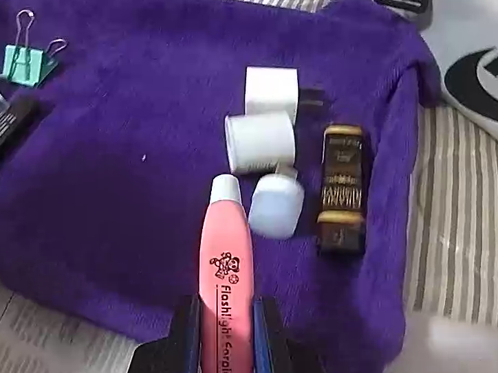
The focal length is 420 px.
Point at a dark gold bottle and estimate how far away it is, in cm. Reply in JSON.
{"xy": [342, 187], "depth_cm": 20.2}
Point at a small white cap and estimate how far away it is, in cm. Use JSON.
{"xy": [276, 205], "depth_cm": 18.7}
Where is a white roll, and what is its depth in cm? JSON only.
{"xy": [260, 140], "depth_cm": 20.1}
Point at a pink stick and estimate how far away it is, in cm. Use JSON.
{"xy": [226, 284], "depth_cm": 12.1}
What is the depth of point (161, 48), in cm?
28.0
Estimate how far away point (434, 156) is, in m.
0.23
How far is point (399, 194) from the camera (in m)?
0.17
